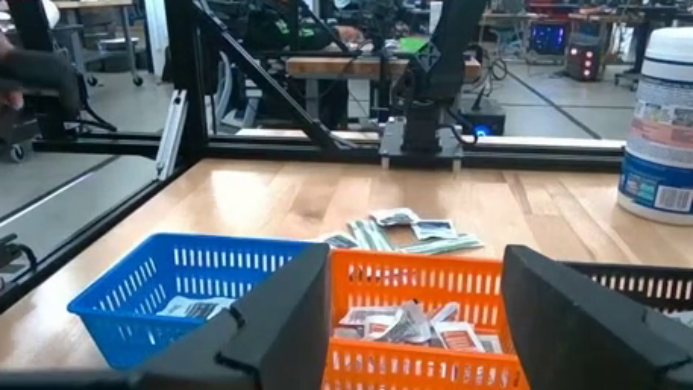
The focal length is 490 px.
The distance between the lens and the surface at (x=222, y=296) is 42.3 cm.
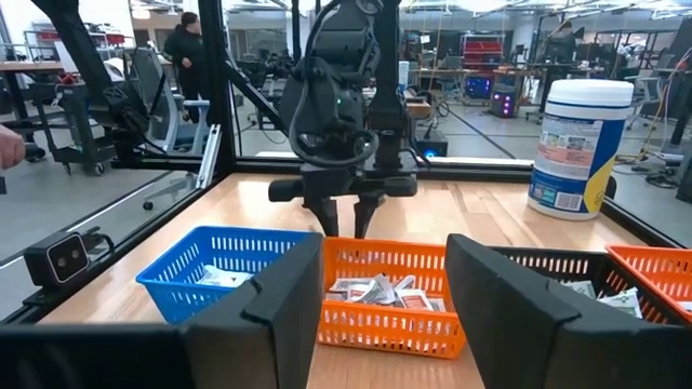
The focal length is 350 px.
The distance between the lens and the surface at (x=542, y=354) is 6.1 cm.
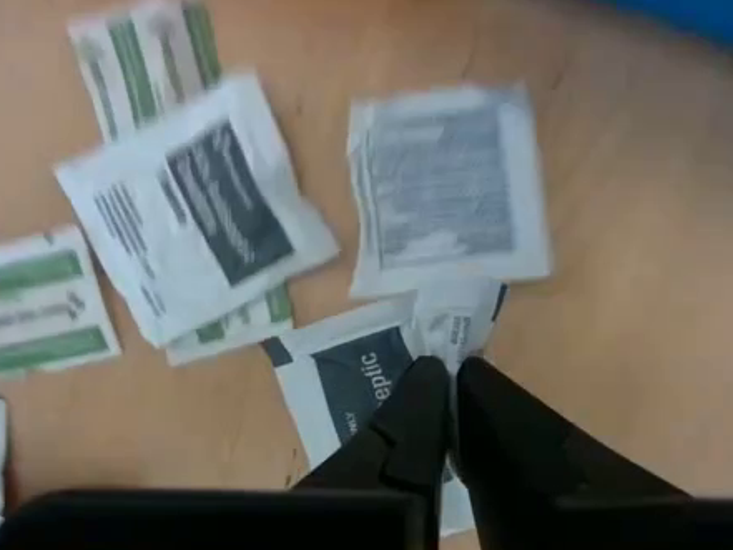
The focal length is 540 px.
The distance between the lens and the surface at (x=700, y=484) is 13.5 cm.
